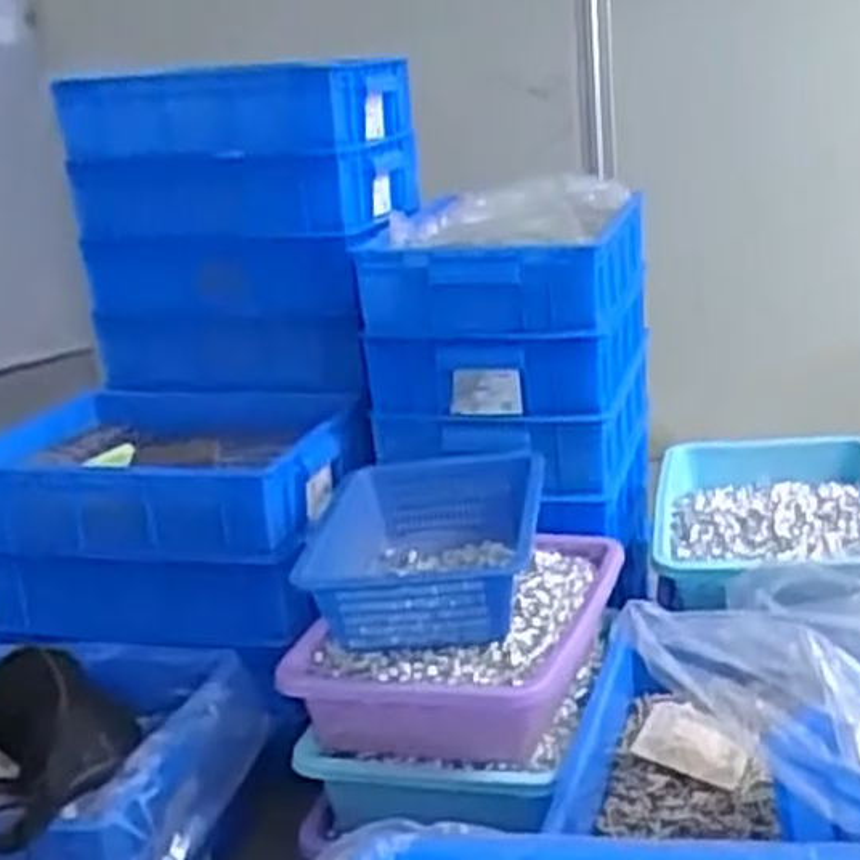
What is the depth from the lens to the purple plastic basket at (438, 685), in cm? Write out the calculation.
Edges: (277, 690), (624, 558)
Physical size across the view ≈ 40.2 cm
Apparent size = √((624 - 277)² + (690 - 558)²) = 371 px
Focal length ≈ 1180 px
Depth = focal length × physical size / apparent size = 1180 × 40.2 / 371 = 127.9 cm
